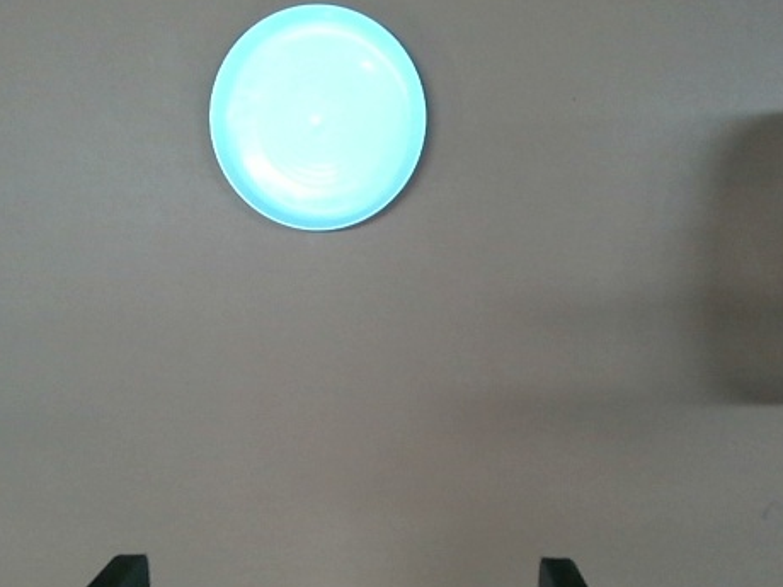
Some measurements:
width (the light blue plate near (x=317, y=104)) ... 18.4cm
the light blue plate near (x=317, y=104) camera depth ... 56.6cm
